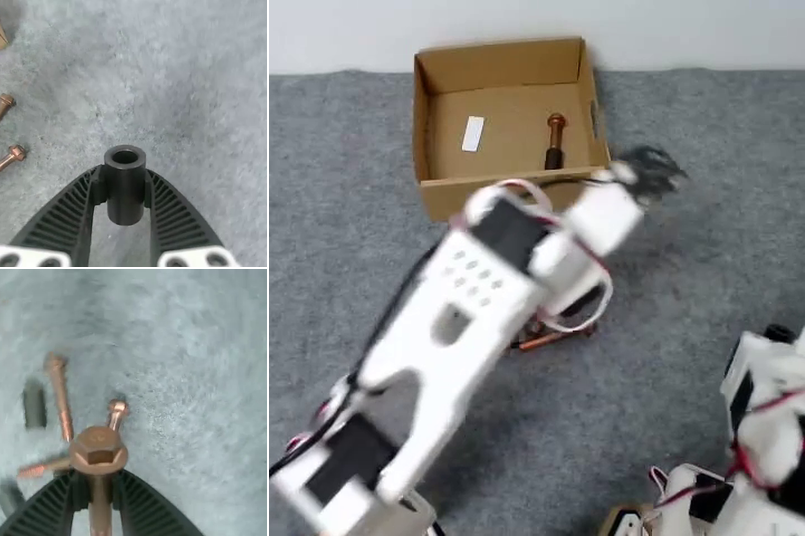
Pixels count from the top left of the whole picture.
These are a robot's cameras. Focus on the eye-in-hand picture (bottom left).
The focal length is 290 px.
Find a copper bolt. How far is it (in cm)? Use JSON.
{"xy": [98, 452], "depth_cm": 10.2}
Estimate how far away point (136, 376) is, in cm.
25.1
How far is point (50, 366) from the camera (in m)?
0.246
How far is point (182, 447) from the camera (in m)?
0.254
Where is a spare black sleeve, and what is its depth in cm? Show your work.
Location: (34, 407)
Edges: (23, 404), (45, 401)
Apparent size = sqrt((45 - 23)^2 + (404 - 401)^2) = 22 px
Real size ≈ 1.8 cm
Distance = focal length * real size / apparent size = 290 * 1.8 / 22 = 23.7 cm
